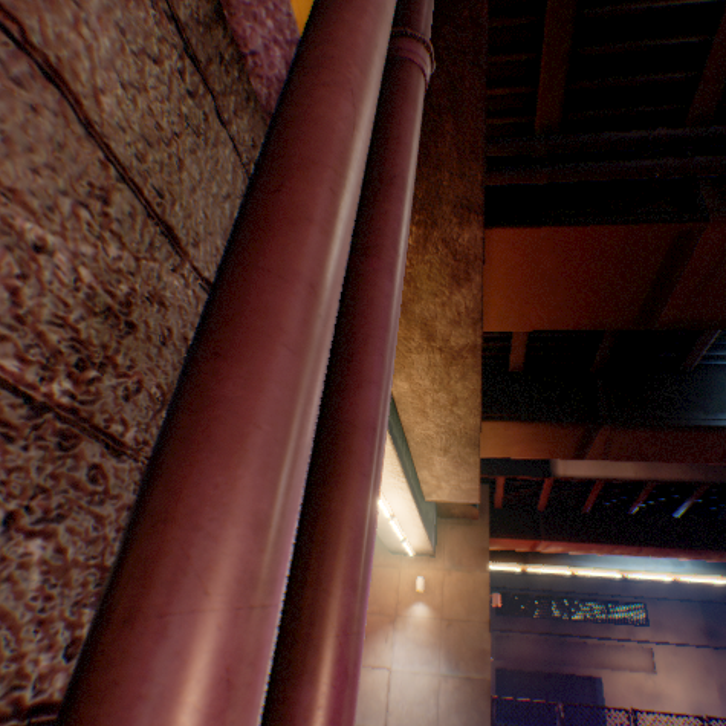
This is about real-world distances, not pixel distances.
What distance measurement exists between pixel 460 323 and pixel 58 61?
18.1 ft

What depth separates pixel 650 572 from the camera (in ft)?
73.0

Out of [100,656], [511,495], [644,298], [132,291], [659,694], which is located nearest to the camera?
[100,656]

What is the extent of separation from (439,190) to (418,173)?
249 millimetres

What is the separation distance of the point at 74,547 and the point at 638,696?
4322 cm

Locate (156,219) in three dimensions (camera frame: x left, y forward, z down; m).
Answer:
(0.38, 0.98, -0.27)

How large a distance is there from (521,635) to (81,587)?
41732 mm

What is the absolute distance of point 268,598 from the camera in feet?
1.88

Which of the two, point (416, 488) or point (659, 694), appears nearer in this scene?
point (416, 488)

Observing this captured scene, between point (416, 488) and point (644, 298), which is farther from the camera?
point (416, 488)

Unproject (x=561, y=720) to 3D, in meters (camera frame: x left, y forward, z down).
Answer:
(-7.20, 16.62, 12.91)

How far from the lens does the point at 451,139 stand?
4218 mm

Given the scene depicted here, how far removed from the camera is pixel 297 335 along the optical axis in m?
0.72

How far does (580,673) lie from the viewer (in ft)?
109

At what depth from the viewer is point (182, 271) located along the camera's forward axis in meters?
1.06

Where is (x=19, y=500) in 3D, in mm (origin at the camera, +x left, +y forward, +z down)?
(453, 697, 185)

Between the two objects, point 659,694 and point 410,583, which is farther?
point 659,694

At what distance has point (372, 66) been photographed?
1124 mm

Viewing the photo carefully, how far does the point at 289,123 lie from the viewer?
0.95m

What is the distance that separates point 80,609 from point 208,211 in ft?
2.66

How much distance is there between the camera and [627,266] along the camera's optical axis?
5.94 meters

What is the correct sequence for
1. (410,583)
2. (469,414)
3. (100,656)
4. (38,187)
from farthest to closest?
(410,583), (469,414), (38,187), (100,656)

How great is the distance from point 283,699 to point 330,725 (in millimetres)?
100
